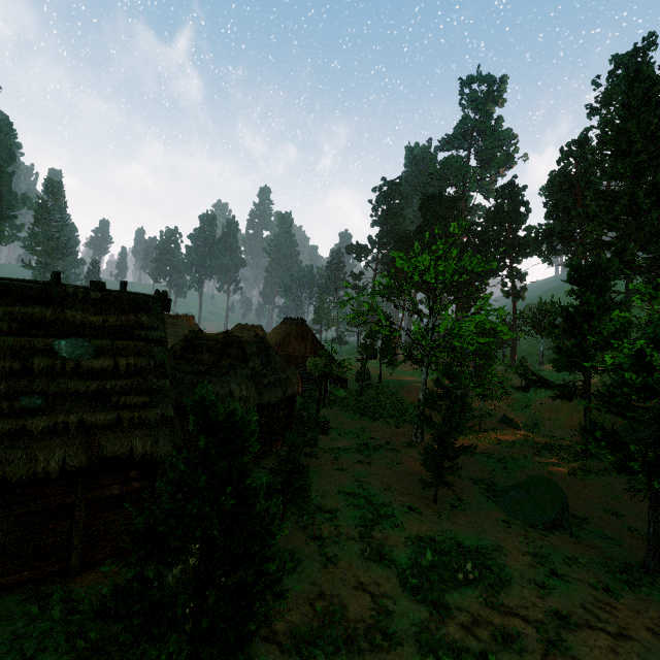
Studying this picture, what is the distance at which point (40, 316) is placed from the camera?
1035 cm

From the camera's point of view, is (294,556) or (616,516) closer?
(294,556)

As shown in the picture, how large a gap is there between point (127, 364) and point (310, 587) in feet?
29.2

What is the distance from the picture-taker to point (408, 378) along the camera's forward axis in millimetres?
49594

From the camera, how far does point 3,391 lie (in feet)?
28.1

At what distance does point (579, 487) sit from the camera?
17.3m

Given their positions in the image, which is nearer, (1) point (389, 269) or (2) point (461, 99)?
(1) point (389, 269)

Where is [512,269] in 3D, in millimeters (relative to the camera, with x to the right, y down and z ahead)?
(28664, -9501, 51969)

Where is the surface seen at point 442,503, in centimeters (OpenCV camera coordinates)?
(520, 801, 1520)

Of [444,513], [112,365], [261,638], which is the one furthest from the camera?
[444,513]

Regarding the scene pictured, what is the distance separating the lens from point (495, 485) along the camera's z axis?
17516mm

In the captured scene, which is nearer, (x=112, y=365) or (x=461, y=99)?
(x=112, y=365)

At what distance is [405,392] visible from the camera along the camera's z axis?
36312mm

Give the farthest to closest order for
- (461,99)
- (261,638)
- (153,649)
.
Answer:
1. (461,99)
2. (261,638)
3. (153,649)

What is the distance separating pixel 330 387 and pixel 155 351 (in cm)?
2888

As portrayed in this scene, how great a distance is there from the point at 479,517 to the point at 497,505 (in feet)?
5.79

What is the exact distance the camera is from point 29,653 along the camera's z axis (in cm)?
680

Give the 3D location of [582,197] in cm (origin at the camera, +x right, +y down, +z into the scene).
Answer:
(3539, -1860, 4631)

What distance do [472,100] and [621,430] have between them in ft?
226

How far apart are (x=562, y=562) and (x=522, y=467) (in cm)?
739

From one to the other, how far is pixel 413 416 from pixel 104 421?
2530cm

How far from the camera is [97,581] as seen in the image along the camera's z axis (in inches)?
346

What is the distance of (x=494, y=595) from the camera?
988 centimetres
